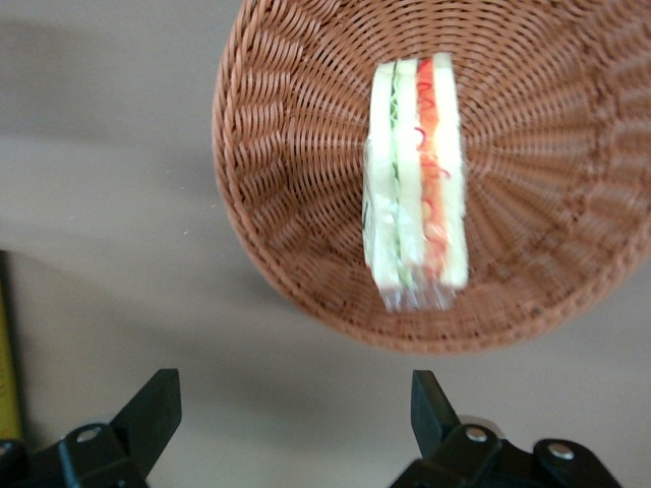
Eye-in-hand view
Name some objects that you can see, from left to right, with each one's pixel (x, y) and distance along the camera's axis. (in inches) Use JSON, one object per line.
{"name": "wrapped sandwich", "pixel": [415, 246], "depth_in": 8.0}
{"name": "brown wicker basket", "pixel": [555, 95], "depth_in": 10.2}

